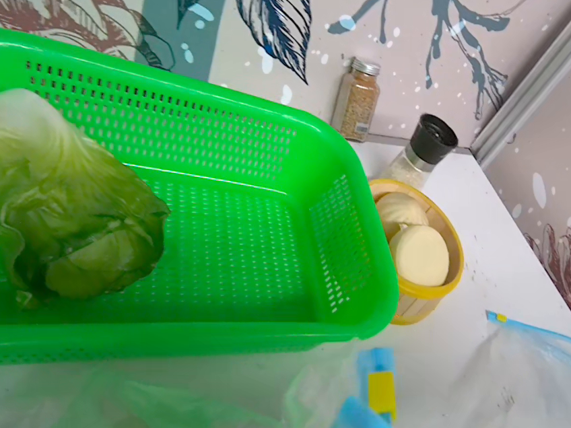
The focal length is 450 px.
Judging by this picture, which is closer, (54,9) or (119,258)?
(119,258)

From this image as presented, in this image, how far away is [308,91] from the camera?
0.710 m

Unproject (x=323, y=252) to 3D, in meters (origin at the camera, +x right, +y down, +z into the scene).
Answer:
(0.047, 0.040, 0.521)

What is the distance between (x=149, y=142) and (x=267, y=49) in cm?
22.0

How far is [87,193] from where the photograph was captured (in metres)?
0.367

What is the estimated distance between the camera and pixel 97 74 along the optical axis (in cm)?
46.4

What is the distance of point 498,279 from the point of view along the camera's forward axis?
25.65 inches

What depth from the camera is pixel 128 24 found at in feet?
1.872

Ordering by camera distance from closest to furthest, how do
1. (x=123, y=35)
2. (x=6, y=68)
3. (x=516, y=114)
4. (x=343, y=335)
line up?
(x=343, y=335) → (x=6, y=68) → (x=123, y=35) → (x=516, y=114)

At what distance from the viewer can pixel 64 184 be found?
370 millimetres

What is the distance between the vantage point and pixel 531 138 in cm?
81.6

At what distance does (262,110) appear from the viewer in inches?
20.11

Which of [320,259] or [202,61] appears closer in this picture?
[320,259]

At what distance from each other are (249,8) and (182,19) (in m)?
0.080

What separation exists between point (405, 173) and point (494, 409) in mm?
308

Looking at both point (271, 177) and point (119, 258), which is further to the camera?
point (271, 177)

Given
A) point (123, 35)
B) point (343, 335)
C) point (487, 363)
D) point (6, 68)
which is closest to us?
point (343, 335)

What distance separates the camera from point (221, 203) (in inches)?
21.22

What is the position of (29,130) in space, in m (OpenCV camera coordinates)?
(-0.182, -0.059, 0.398)

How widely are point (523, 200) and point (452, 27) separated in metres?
0.362

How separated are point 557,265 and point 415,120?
0.379 metres

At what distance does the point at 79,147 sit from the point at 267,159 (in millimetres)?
203

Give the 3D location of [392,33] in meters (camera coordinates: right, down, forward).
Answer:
(0.165, -0.261, 0.679)
